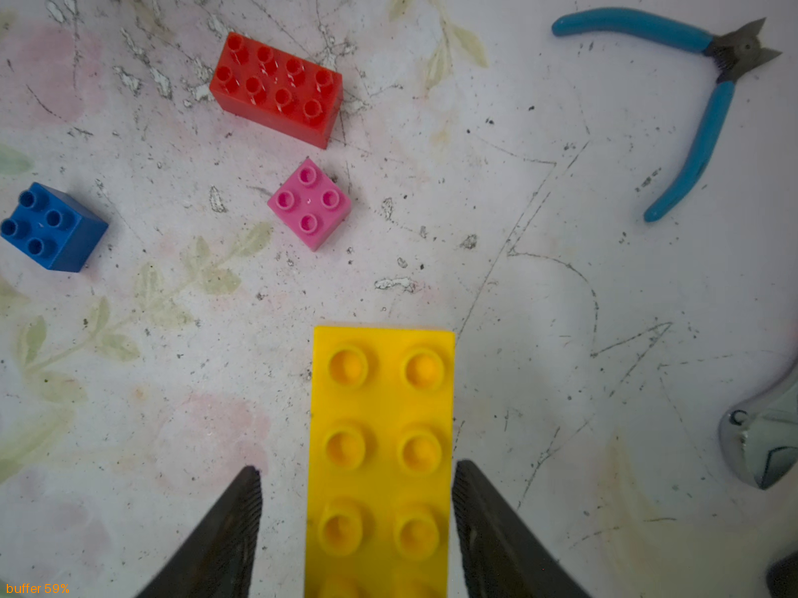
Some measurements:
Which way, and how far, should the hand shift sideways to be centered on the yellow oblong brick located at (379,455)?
5 millimetres right
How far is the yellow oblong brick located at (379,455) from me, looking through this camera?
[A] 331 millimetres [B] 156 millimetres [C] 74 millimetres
C
